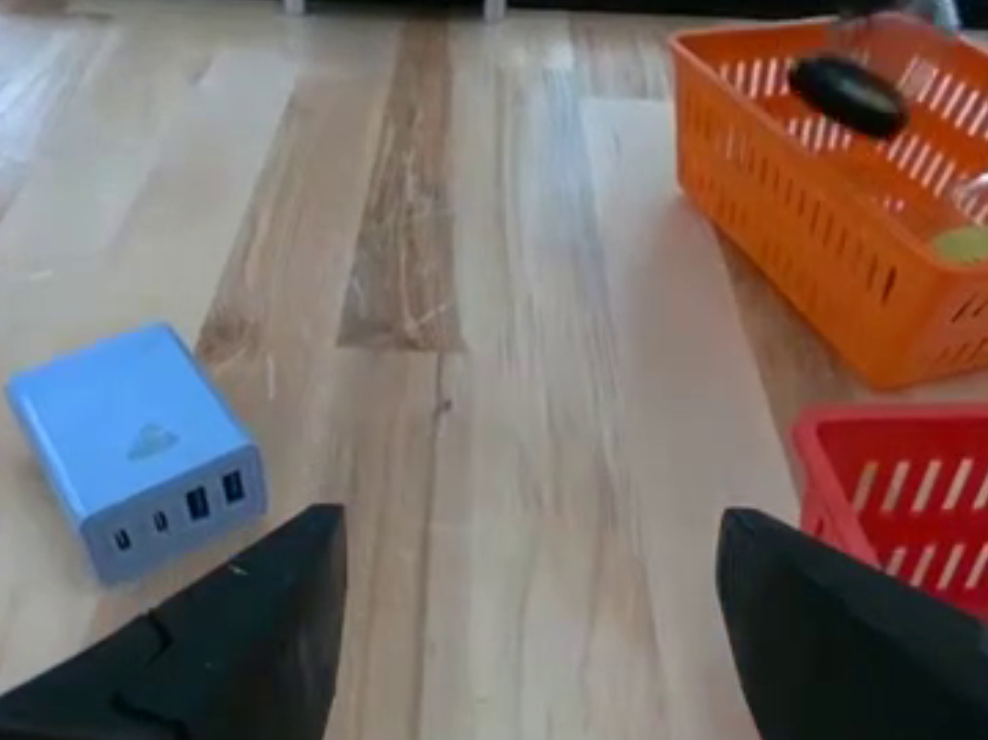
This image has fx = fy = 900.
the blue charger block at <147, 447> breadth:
4.4 cm
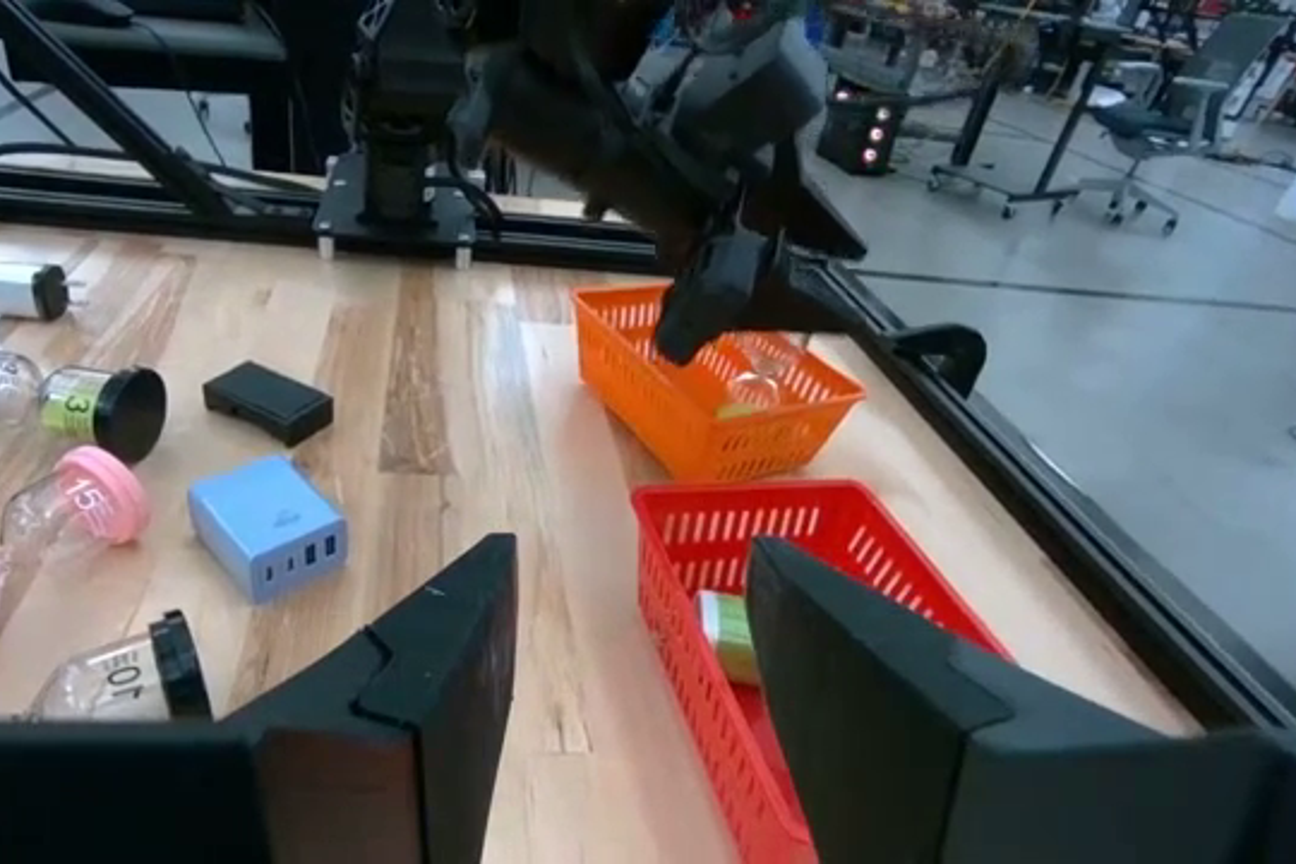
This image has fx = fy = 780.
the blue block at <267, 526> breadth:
5.0 cm
